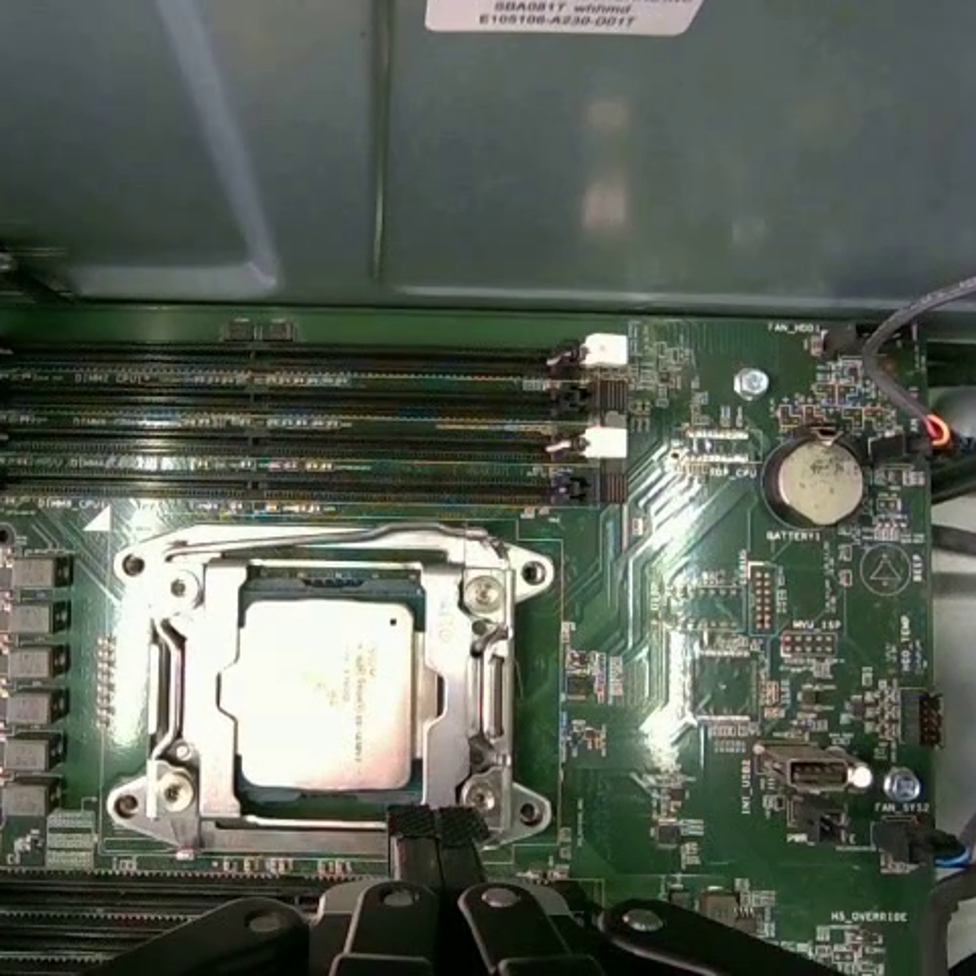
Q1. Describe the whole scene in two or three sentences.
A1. A green circuit board lies inside a grey metal case, with a silver processor held in a metal socket frame and long dark memory slots above it. A round coin battery, small connectors and some cables are on the right. Black gripper jaws reach in from the bottom edge.

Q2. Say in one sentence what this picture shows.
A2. The picture shows a black gripper reaching over a computer motherboard, close to its processor socket.

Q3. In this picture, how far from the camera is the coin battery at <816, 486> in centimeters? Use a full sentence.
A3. The estimated depth of the coin battery at <816, 486> from the camera is 18.6 centimetres.

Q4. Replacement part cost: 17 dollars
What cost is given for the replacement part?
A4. 17 dollars

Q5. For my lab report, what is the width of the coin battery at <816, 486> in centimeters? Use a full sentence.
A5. The coin battery at <816, 486> is roughly 2.3 centimetres across.

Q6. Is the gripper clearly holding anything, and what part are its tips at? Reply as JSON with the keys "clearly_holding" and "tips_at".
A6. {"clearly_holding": null, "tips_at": "lower edge of the metal socket frame"}

